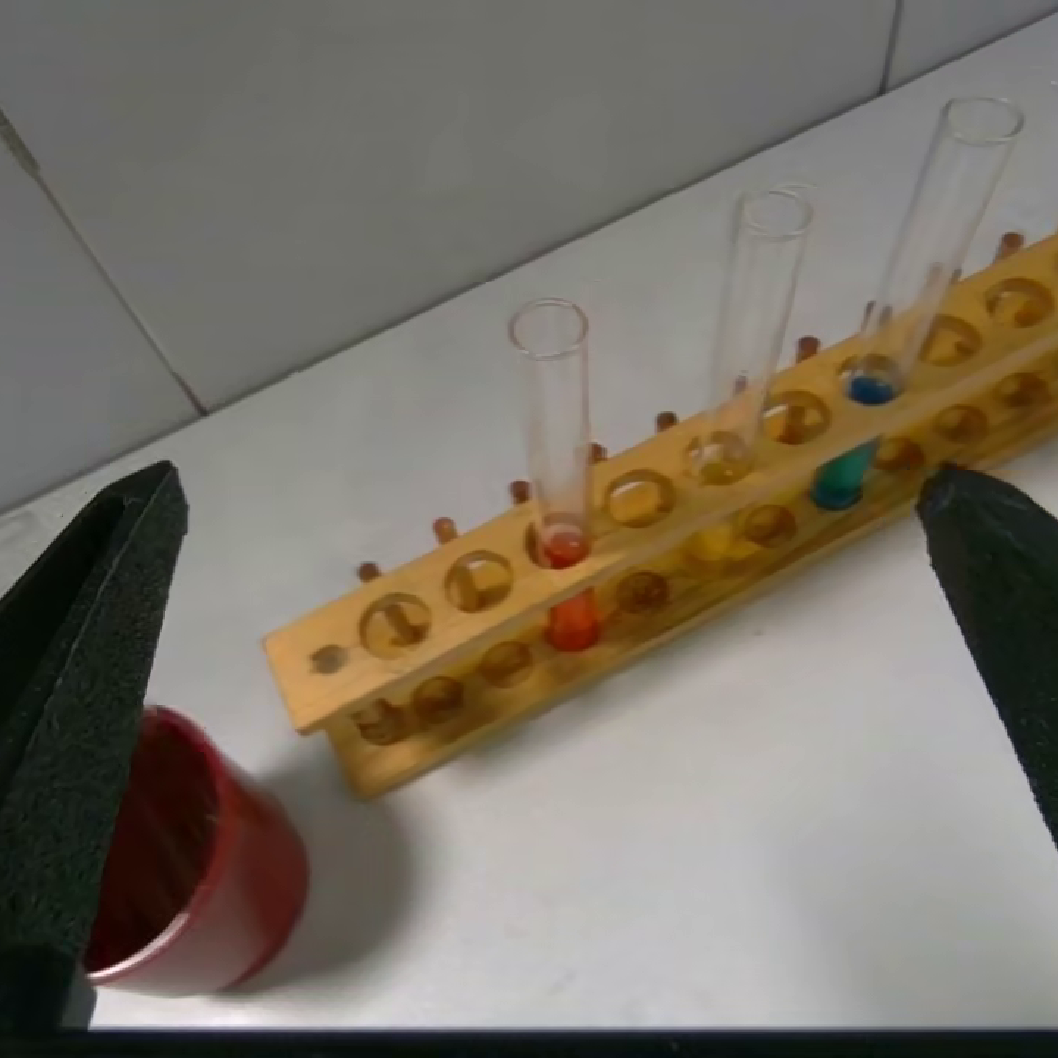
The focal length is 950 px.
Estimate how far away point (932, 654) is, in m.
0.35
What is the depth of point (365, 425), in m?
0.45
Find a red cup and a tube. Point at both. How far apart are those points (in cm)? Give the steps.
Red cup: pixel (222, 832), depth ≈ 27.4 cm
Tube: pixel (979, 127), depth ≈ 22.6 cm
Offset in the image plane ≈ 26.8 cm
Depth offset = 27.4 − 22.6 = 4.8 cm
Straight-line distance = √(offset in the image plane² + depth offset²) = √(26.8² + 4.8²) = 27.2 cm
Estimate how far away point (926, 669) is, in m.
0.35
